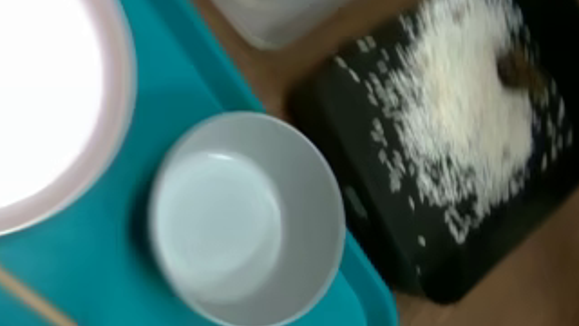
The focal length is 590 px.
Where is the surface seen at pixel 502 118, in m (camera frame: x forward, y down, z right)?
(0.511, -0.034, 0.168)

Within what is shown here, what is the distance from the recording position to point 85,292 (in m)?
0.313

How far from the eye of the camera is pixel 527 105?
0.533 meters

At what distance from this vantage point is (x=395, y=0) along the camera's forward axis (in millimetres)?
477

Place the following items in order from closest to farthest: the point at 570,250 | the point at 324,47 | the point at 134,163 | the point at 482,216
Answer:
the point at 134,163 → the point at 324,47 → the point at 482,216 → the point at 570,250

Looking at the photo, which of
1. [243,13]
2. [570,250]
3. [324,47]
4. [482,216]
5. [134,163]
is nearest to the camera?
[134,163]

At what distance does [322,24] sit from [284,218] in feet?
0.486

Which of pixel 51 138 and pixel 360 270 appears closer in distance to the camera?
pixel 51 138

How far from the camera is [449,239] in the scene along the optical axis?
18.39 inches

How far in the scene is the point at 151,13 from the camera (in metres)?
0.363

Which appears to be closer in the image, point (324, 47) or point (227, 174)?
point (227, 174)

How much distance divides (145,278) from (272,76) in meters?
0.161

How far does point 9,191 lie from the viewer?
293 millimetres

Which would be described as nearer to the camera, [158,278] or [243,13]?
[158,278]

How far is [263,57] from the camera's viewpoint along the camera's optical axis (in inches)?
15.96

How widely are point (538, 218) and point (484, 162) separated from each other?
0.058 m

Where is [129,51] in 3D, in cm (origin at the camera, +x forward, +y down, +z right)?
(32.9, -6.3, -9.1)

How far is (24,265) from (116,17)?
147 millimetres

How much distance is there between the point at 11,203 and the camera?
0.291 meters

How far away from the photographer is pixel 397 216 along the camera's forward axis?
44.3cm

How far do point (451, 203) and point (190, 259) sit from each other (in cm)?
22.3

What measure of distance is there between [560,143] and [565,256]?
0.097 metres

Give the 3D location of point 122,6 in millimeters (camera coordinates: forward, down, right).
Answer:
(354, -94, -102)
